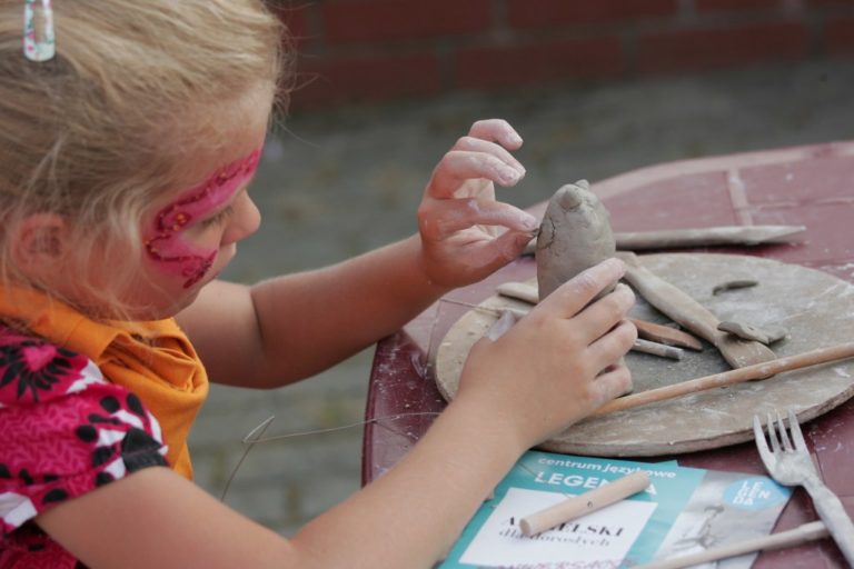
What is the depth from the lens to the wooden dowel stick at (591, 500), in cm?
124.7
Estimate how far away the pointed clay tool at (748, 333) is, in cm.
136.6
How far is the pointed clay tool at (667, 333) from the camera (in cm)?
139.8
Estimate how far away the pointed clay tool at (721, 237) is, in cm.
155.8
